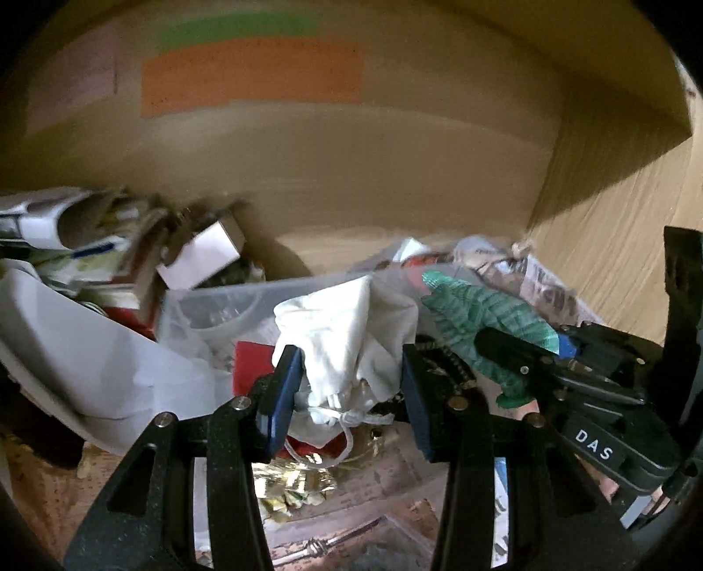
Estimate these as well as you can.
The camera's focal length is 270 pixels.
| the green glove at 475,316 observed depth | 15 cm. |
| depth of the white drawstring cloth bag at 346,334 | 10 cm. |
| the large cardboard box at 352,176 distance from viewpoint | 26 cm. |
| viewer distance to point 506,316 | 14 cm. |
